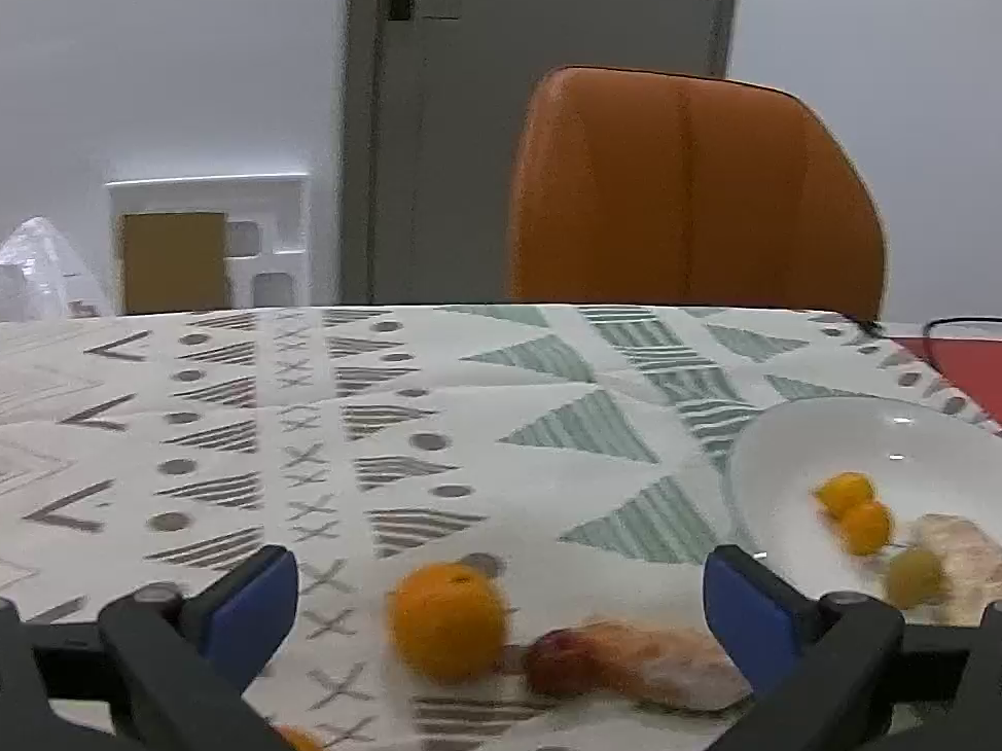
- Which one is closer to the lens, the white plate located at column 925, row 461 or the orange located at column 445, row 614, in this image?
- the orange
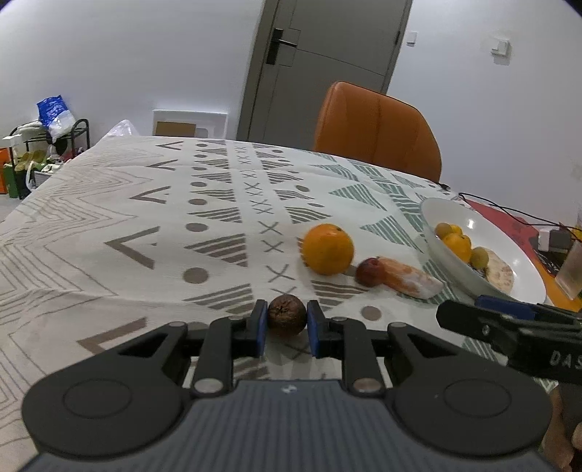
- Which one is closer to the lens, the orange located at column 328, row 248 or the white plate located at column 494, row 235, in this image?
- the orange
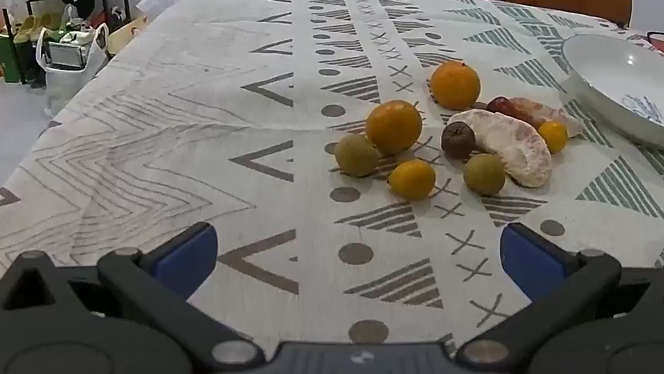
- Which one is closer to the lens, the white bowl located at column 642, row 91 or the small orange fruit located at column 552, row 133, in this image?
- the small orange fruit
